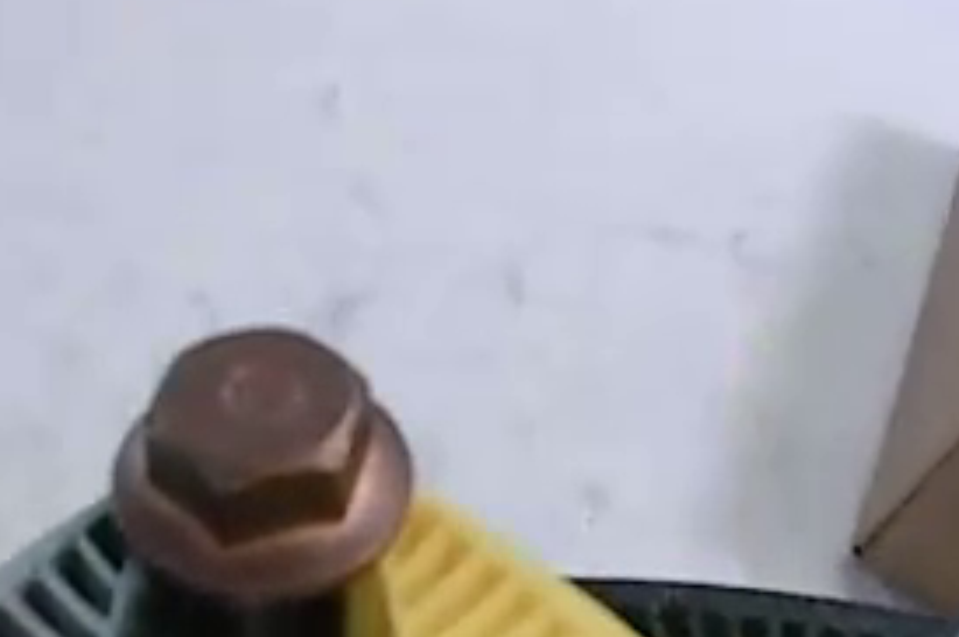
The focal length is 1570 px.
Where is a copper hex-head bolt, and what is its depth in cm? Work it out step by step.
Location: (264, 474)
Edge pixels: (149, 406), (390, 541)
Size in the image = √((390 - 149)² + (541 - 406)²) = 276 px
Real size ≈ 2.0 cm
Depth = focal length · real size / size in the image = 1570 · 2.0 / 276 = 11.4 cm
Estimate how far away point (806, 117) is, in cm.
43.8
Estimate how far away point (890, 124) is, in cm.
44.8
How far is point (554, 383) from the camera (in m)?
0.357
